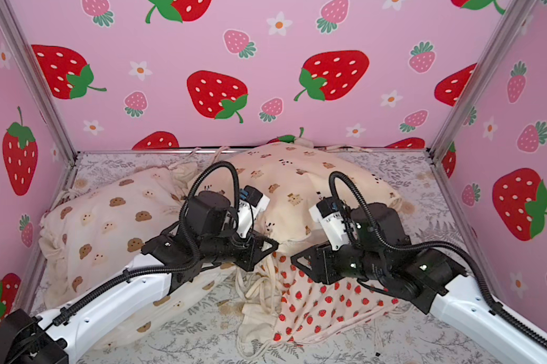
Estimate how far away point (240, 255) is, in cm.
69.4
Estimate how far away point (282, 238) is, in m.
0.78
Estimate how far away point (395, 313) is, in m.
0.90
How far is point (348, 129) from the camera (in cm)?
123.3
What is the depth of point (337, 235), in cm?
68.8
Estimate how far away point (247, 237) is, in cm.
69.4
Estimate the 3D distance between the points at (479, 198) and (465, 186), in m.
0.08
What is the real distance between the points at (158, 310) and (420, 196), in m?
0.81
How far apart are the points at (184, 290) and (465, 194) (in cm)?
87.1
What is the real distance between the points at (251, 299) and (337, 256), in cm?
31.9
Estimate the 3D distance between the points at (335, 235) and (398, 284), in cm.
15.7
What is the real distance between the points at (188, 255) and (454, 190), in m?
0.98
